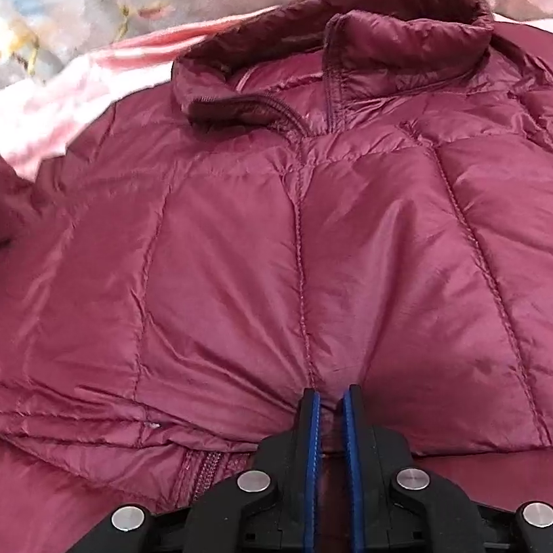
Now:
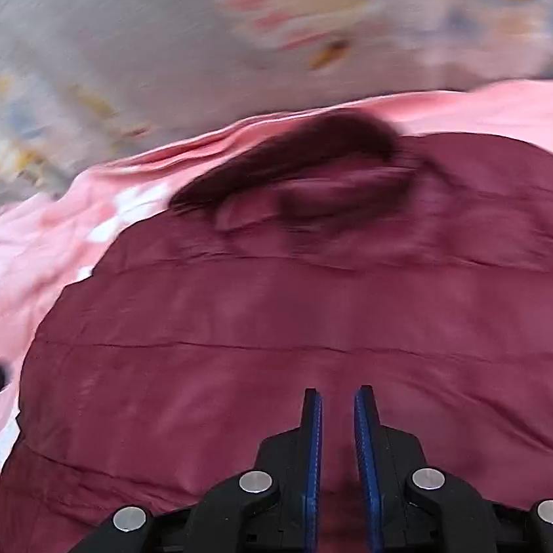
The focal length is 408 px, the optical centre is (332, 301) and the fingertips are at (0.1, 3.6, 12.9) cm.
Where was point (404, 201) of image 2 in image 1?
[476, 72]
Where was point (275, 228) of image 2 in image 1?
[306, 92]
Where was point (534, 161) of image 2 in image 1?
out of view
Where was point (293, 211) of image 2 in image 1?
[345, 51]
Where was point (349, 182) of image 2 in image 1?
[420, 26]
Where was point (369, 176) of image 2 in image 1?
[443, 27]
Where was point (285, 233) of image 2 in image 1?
[323, 91]
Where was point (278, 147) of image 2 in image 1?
[324, 5]
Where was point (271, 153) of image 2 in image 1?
[314, 13]
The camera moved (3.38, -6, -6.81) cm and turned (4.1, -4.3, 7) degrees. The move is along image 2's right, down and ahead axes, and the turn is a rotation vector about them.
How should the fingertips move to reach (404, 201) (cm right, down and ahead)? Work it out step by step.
In image 1: (476, 72)
Lens distortion: too large to triangulate
Depth ≈ 26.4 cm
Right of the camera ≈ 4.8 cm
Down from the camera ≈ -6.7 cm
Offset = (right, down, depth) − fingertips = (4.8, -6.7, 26.4) − (0.1, 3.6, 12.9) = (4.7, -10.3, 13.5) cm
Between the fingers? no
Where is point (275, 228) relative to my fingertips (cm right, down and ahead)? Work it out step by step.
In image 1: (306, 92)
Lens distortion: too large to triangulate
Depth ≈ 29.0 cm
Right of the camera ≈ -4.2 cm
Down from the camera ≈ -5.3 cm
Offset = (right, down, depth) − fingertips = (-4.2, -5.3, 29.0) − (0.1, 3.6, 12.9) = (-4.3, -8.9, 16.1) cm
Between the fingers? no
